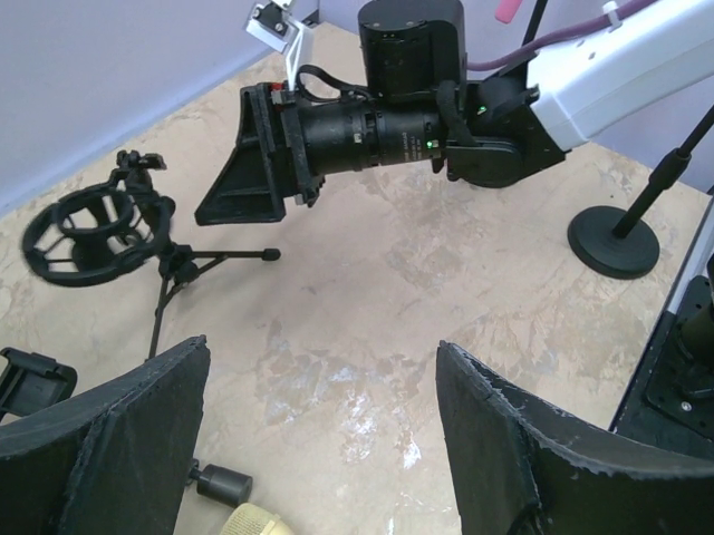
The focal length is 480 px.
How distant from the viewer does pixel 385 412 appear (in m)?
0.47

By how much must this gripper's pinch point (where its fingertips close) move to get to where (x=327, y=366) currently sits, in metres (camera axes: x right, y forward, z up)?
(-0.020, 0.347, -0.076)

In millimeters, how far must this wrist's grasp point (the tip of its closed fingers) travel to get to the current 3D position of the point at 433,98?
255

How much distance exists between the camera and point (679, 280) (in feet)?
1.92

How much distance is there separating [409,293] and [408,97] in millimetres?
260

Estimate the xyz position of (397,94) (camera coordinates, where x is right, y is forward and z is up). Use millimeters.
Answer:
(29, 341, 123)

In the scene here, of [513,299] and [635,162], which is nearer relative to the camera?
[513,299]

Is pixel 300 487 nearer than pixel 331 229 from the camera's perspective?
Yes

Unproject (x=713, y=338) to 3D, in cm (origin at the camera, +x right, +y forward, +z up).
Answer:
(35.1, 47.2, -7.0)

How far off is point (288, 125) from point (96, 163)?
1.387ft

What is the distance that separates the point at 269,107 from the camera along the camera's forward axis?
0.34 metres

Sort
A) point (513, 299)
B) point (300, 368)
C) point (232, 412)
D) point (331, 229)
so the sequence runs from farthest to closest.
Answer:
point (331, 229) > point (513, 299) > point (300, 368) > point (232, 412)

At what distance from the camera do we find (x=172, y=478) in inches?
4.50

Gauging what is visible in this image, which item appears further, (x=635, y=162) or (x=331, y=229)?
(x=635, y=162)

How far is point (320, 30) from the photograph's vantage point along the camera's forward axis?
2.884ft

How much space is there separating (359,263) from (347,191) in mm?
121

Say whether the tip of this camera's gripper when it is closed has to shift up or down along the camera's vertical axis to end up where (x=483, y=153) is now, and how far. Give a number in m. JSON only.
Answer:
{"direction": "up", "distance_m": 0.107}

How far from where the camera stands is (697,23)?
0.877 ft

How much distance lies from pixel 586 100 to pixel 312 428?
35.5cm

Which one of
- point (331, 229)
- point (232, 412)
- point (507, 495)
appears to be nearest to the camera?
point (507, 495)

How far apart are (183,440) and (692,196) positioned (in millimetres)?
766

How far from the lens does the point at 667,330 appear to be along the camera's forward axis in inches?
21.09

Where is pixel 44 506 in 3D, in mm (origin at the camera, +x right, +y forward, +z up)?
(-43, 65, -33)

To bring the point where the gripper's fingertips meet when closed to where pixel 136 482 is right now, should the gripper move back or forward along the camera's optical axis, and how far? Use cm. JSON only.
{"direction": "back", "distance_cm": 5.4}

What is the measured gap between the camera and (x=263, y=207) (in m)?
0.38

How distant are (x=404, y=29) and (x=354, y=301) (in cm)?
30.6

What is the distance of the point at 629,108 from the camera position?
310mm
